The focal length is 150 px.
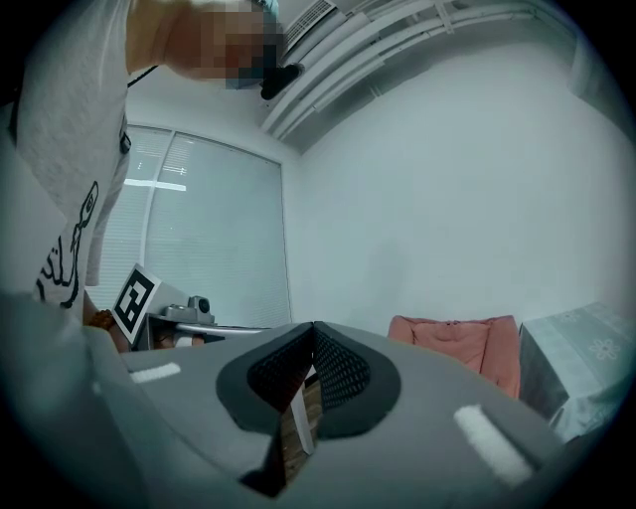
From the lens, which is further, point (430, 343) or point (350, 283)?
point (350, 283)

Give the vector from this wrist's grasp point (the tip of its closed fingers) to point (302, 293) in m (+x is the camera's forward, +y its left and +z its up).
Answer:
(1.413, 0.116, -0.382)

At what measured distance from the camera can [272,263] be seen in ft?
4.422

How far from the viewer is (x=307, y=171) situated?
165.7 cm

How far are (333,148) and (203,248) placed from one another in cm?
152.3

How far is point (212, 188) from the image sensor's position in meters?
1.045

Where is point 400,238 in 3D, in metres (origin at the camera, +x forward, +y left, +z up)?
(0.948, -0.596, 0.095)

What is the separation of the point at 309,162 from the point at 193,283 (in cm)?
170.0

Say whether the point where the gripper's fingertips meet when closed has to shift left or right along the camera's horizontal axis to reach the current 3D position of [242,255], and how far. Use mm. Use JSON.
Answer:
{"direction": "left", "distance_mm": 583}

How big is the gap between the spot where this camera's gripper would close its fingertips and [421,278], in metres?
1.021

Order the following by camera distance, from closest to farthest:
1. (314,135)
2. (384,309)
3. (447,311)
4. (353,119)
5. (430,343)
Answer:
(430,343) < (447,311) < (384,309) < (353,119) < (314,135)

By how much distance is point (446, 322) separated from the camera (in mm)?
588

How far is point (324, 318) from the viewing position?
139.7cm

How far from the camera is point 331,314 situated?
1347 millimetres

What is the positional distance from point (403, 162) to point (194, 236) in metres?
1.622

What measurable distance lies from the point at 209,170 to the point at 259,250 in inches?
32.71

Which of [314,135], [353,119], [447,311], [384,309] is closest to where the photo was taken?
[447,311]

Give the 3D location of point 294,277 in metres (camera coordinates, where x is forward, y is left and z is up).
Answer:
(1.474, 0.198, -0.259)

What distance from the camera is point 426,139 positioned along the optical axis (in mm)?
757

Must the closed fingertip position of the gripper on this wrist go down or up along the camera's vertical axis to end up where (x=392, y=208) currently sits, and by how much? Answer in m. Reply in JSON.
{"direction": "up", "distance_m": 0.368}

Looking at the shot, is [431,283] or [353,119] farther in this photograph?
[353,119]

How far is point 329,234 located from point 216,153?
130.4cm

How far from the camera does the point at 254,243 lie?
1.256m

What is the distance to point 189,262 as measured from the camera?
88.5 centimetres

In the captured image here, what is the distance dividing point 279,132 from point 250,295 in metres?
1.785

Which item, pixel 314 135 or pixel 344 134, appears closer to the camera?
pixel 344 134

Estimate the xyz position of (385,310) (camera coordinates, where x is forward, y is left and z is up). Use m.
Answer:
(1.003, -0.519, -0.432)
